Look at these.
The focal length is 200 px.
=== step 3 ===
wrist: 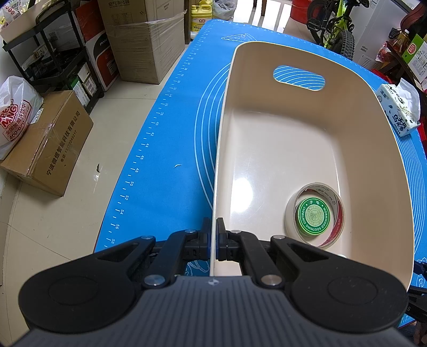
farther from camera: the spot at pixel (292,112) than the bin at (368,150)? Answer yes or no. yes
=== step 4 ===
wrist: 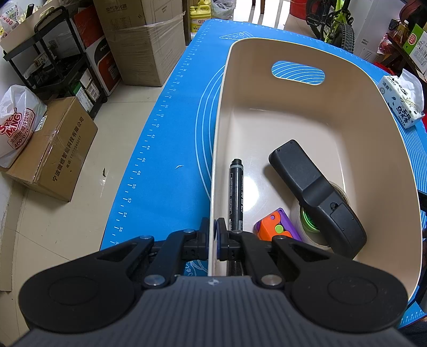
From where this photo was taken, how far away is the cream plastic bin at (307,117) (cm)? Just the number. 28.9
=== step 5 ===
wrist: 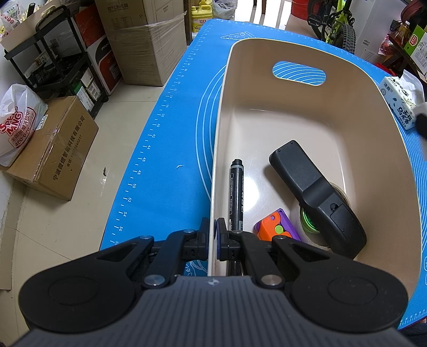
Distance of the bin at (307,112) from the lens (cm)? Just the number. 28.5
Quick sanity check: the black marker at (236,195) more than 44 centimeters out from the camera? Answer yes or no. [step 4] no
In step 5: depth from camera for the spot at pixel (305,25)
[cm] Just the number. 142.3
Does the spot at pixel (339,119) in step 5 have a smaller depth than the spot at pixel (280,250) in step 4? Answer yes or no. no
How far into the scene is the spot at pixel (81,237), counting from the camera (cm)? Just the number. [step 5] 64.8
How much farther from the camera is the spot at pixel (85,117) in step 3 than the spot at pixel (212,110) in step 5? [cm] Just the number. 43.8
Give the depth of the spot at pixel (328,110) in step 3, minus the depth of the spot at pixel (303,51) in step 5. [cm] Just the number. 6.7
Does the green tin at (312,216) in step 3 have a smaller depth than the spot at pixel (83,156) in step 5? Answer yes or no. yes
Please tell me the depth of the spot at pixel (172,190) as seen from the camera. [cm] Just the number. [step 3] 24.4
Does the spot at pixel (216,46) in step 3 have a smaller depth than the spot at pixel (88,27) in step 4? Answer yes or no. yes
